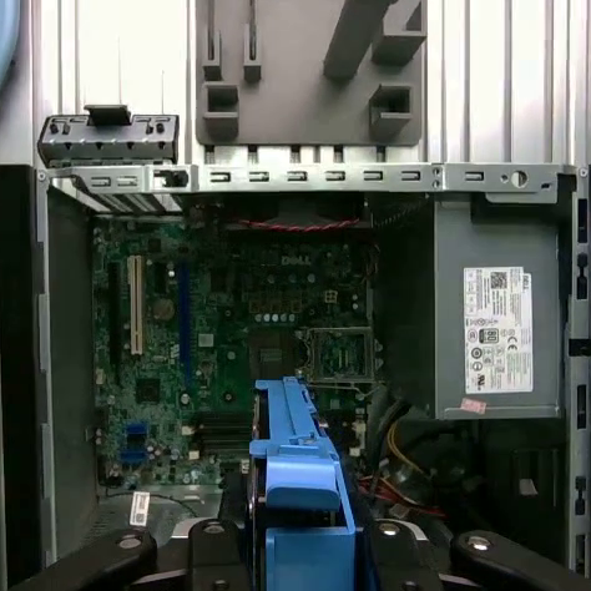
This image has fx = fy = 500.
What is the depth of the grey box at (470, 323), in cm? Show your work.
Physical size: about 13.3 cm
Edge pixels: (470, 201), (470, 418)
Size in the image = 418 - 201 = 217 px
Depth = focal length * physical size / size in the image = 500 * 13.3 / 217 = 30.6 cm
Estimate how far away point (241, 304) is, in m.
0.438
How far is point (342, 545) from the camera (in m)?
0.116
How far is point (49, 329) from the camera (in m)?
0.287
